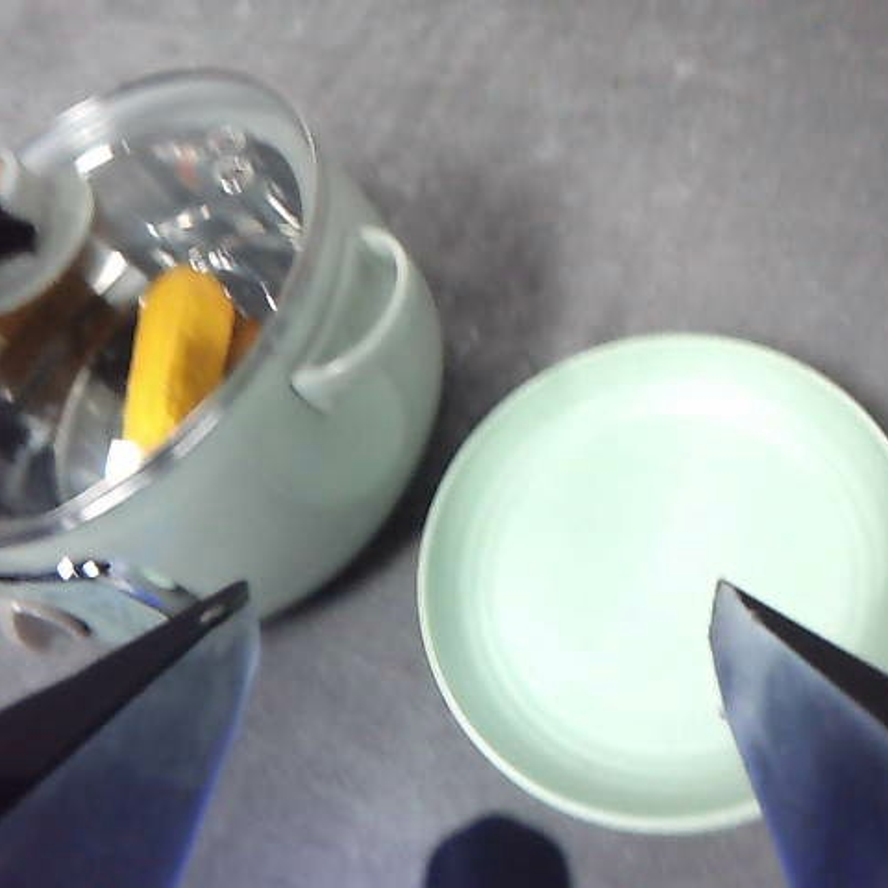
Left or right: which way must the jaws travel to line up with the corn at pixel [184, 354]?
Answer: left
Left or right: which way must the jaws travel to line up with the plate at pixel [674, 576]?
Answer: right
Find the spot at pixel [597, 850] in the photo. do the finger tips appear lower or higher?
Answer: higher
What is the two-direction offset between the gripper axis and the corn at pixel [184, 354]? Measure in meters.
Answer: left 0.14 meters / down 0.03 meters
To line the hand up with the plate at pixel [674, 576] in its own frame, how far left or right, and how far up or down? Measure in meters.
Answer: right 0.08 meters / down 0.11 meters
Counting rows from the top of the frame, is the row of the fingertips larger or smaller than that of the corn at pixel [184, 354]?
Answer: larger
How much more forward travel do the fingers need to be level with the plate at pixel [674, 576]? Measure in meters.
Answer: 0.19 meters
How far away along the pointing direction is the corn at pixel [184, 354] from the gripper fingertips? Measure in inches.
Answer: 11 inches
